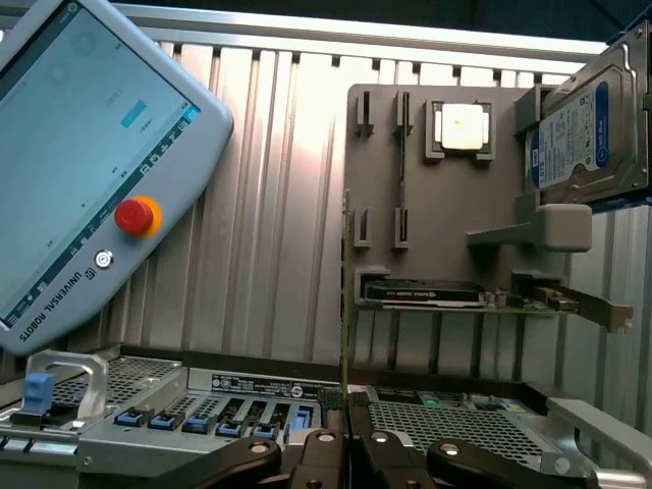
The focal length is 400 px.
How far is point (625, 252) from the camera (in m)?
0.384
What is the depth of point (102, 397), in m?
0.248
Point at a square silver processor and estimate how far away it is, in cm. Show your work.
Pixel: (460, 122)
Edge pixels: (435, 126), (488, 127)
Span in the image = sqrt((488 - 435)^2 + (127 - 126)^2) = 53 px
Physical span ≈ 4.9 cm
Distance = focal length * physical span / span in the image = 400 * 4.9 / 53 = 37.0 cm
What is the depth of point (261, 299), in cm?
38.3
